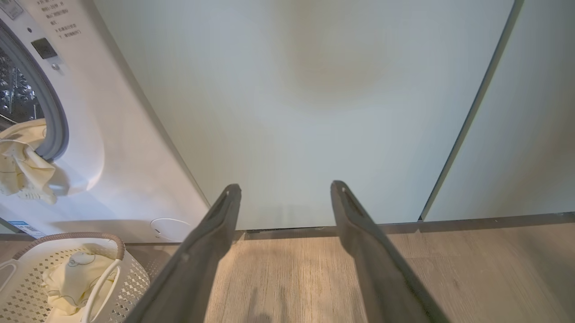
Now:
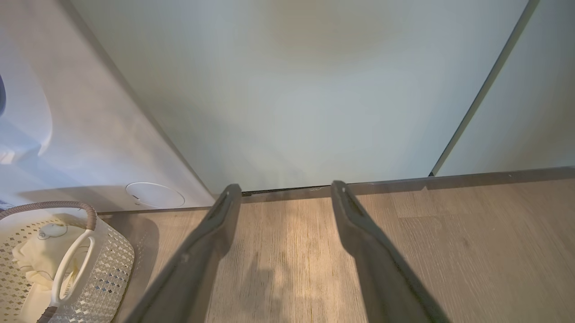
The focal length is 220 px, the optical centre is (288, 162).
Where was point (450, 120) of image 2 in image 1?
[429, 175]
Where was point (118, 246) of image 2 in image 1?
[138, 276]
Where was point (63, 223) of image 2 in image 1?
[89, 252]
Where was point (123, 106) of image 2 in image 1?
[166, 158]
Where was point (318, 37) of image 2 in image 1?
[319, 117]
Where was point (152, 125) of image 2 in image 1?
[186, 173]
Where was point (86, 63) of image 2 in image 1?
[146, 128]
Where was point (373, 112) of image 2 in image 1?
[364, 168]
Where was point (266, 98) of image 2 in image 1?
[279, 156]
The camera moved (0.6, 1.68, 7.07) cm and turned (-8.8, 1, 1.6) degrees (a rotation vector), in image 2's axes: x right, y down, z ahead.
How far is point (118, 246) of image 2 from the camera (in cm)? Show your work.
In image 1: (138, 276)
Lens distortion: small
Without the rotation = (138, 276) rotated by (8.8, -1, -1.6) degrees = (145, 241)
Parallax in x = 145 - 118 = 27 px
Pixels from centre = 145 - 288 = -143 px
Depth = (focal length * move right - pixels from centre * move ahead) / parallax = (220 * 0.6 - (-143) * 7.07) / 27 = (132 - (-1011.01)) / 27 = 1143.01 / 27 = 42.3 cm
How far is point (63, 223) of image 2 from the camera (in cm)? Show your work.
In image 1: (89, 252)
Lens distortion: too large to triangulate
Estimated depth ≈ 41.8 cm
